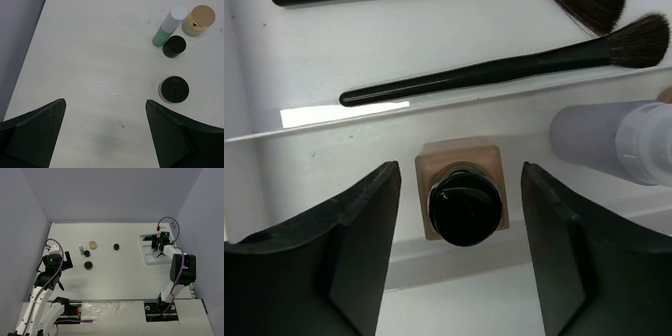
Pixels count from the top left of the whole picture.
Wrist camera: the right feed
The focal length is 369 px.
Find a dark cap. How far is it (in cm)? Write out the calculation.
Pixel: (464, 200)
Edge pixels: (442, 178), (487, 238)
Size in the image = sqrt((487 - 442)^2 + (238 - 178)^2) = 75 px
Real size: about 2.1 cm
Distance = focal length * real size / size in the image = 369 * 2.1 / 75 = 10.3 cm
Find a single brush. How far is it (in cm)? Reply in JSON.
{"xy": [518, 69], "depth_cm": 18.9}
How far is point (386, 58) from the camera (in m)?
0.194
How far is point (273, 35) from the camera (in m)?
0.191
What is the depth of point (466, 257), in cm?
19.7
